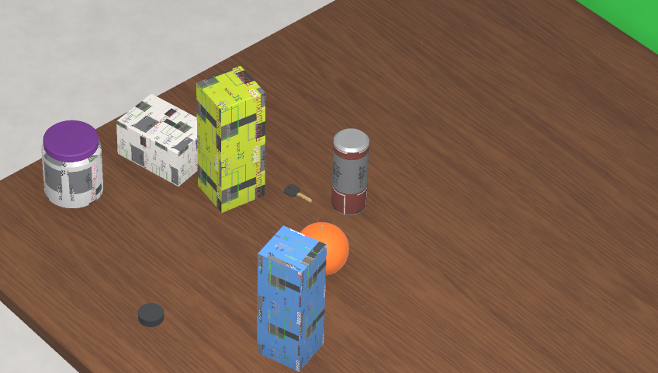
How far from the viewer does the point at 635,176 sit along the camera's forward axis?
12.600 feet

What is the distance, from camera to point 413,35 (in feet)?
13.38

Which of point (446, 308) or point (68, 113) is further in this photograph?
point (68, 113)

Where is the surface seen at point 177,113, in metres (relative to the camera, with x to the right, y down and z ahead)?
(-0.232, -0.112, 3.819)

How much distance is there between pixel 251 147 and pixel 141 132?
0.19 metres

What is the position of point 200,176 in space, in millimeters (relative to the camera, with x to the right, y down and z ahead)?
(-194, -15, 3777)

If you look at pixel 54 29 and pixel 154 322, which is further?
pixel 54 29

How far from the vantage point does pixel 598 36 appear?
13.411 feet

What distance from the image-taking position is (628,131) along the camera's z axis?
3.92 metres

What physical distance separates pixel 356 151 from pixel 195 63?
1807 mm

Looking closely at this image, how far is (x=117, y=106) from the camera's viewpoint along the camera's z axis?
5323 millimetres

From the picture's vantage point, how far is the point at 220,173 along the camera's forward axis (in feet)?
12.15

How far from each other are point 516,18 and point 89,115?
144.1 cm

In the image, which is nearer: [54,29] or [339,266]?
[339,266]

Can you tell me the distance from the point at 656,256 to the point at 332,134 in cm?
54.8

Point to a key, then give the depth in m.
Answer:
[295, 191], 3.792 m

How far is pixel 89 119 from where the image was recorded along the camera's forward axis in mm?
5290

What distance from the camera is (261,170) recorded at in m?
3.75
